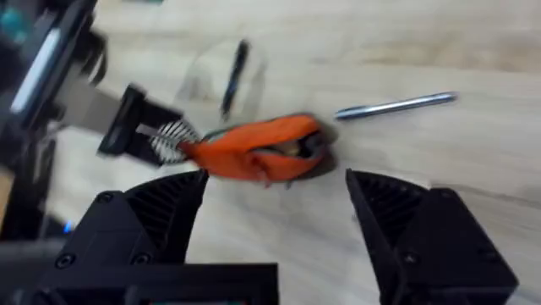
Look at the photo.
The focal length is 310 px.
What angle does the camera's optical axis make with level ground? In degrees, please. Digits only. 57
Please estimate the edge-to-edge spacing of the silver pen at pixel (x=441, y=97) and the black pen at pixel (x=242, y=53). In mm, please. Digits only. 193
